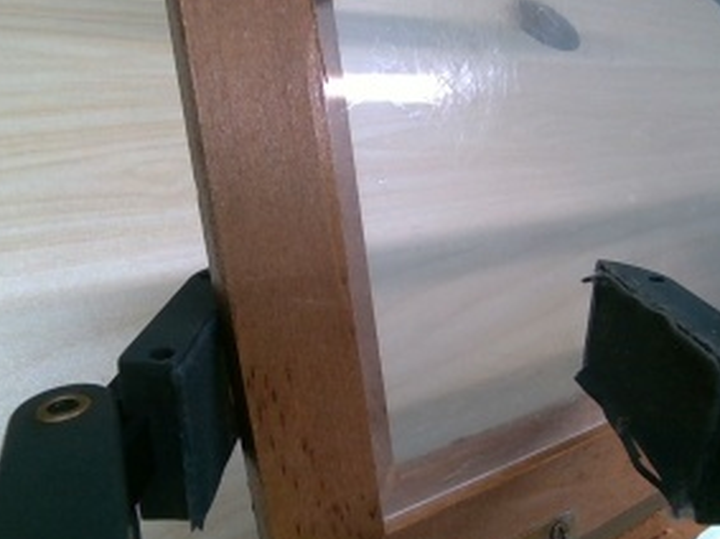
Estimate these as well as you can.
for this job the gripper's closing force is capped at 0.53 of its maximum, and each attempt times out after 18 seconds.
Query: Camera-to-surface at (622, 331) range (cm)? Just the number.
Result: 9.2
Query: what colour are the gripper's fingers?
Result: the gripper's fingers are black.
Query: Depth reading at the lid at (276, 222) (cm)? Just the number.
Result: 7.8
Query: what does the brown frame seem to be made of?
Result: the brown frame seems to be made of wood.
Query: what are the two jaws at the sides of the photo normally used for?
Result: they're used for gripping and holding things.
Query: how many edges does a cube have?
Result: twelve edges
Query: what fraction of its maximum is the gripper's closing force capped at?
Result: 0.53 of maximum
